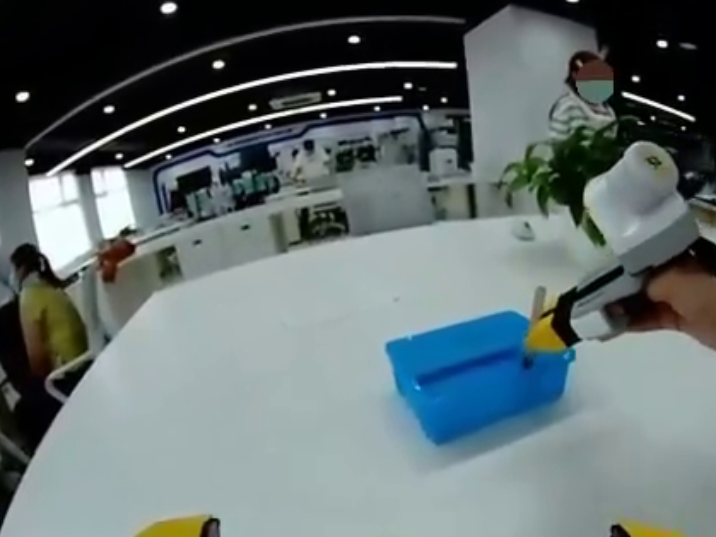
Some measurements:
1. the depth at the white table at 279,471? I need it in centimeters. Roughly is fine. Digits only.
29
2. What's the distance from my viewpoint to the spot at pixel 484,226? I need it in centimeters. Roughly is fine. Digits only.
108
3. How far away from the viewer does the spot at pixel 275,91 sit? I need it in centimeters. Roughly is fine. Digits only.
467
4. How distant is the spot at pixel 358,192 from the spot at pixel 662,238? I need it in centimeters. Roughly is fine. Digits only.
163
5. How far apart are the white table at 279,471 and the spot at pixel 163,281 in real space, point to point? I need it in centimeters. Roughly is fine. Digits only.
357
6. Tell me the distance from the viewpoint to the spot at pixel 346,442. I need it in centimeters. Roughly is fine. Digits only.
32
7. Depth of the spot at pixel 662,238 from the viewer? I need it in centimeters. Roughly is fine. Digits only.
16
